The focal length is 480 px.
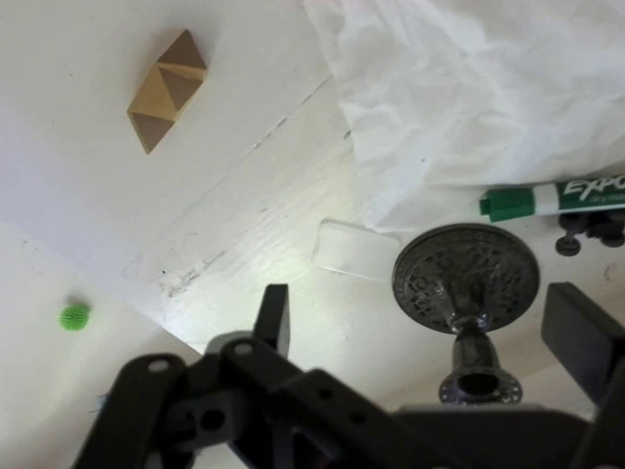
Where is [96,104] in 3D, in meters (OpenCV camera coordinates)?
(-0.124, -0.075, 0.280)

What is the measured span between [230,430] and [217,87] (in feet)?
0.65

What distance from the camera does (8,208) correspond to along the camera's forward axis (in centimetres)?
34.0

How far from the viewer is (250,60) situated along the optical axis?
250 millimetres

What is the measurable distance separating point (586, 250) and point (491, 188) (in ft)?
0.26

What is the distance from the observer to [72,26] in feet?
0.83

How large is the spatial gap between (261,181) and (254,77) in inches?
2.55

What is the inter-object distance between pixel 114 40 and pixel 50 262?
0.56 meters

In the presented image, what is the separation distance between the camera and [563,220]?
0.866 feet

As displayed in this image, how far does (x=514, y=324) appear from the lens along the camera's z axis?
33.2cm

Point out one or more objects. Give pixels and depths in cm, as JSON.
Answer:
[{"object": "green spiky ball", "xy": [74, 316], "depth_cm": 78.2}, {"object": "upright metal candlestick", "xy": [467, 309], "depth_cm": 28.3}, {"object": "green marker", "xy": [600, 193], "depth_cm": 24.6}, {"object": "crumpled white sheet", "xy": [515, 98], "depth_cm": 23.1}, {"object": "faceted brown block", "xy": [167, 92], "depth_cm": 25.1}]

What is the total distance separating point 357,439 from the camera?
0.08 m

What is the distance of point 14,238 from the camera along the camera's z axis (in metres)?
0.70

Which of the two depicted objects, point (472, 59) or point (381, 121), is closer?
point (472, 59)

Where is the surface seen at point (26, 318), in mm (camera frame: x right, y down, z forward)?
(-471, 139, 806)

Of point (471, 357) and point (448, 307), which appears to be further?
point (448, 307)

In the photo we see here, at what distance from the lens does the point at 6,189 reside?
33.0cm

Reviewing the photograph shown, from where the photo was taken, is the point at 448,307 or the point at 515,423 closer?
the point at 515,423
